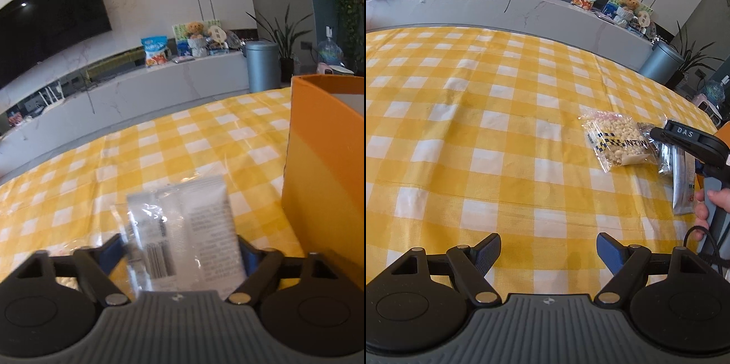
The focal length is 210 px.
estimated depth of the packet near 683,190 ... 255 millimetres.
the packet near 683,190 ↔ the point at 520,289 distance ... 250 millimetres.
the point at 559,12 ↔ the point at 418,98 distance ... 1494 millimetres.
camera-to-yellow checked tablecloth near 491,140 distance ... 219 millimetres.
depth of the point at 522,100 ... 264 millimetres.
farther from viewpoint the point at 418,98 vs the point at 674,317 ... The point at 418,98.
